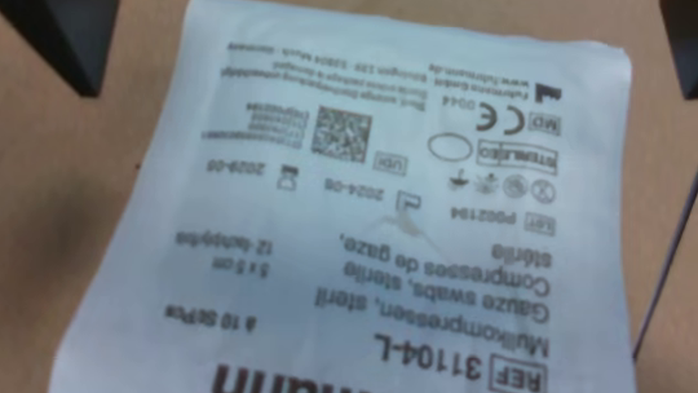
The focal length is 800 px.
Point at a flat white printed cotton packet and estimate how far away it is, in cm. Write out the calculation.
Location: (372, 230)
Edge pixels: (131, 197), (619, 197)
Apparent span = 619 - 131 = 488 px
Physical span ≈ 7.2 cm
Distance from the camera = focal length * physical span / apparent span = 800 * 7.2 / 488 = 11.8 cm
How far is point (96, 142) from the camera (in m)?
0.145
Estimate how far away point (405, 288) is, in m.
0.106
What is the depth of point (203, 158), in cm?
11.7
